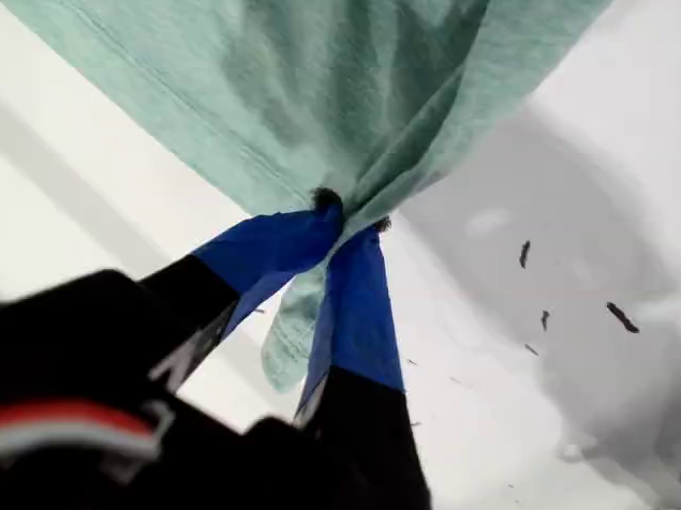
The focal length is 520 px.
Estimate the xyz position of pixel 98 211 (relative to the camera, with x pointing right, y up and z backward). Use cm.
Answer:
(-11.7, 2.1, -25.5)

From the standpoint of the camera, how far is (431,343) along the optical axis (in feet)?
0.733

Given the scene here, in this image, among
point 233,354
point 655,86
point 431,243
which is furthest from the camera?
point 233,354

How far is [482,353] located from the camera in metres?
0.216

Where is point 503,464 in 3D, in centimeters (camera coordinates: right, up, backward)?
(8.0, -10.3, -26.1)

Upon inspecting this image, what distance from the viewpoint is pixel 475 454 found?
0.264m

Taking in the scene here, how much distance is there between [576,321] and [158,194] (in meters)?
0.177

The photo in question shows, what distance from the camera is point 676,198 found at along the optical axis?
5.87 inches

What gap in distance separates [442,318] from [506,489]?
12.2cm

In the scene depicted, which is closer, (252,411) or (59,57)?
(59,57)

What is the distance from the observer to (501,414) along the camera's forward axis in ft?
0.778

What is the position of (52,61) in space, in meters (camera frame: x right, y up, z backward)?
(-0.112, 0.075, -0.206)

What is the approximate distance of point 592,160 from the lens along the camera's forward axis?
0.493ft

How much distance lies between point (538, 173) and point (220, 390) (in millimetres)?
237

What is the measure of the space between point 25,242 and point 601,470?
1.028ft

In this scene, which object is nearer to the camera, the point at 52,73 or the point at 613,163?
the point at 613,163

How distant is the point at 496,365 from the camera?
21.9 cm

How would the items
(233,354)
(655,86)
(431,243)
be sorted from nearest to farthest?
(655,86)
(431,243)
(233,354)

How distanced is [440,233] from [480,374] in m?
0.075

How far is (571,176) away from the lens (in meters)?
0.156

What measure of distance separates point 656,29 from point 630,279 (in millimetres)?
79

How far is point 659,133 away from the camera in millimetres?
139
